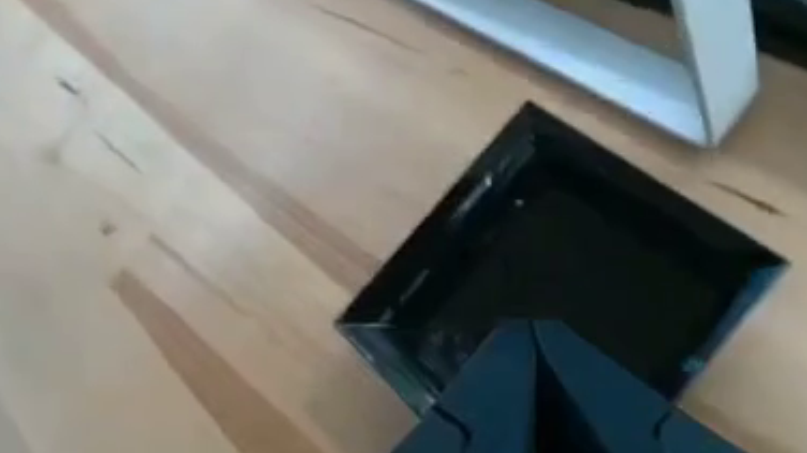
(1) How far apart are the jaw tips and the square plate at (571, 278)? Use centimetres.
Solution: I estimate 3.8 cm.
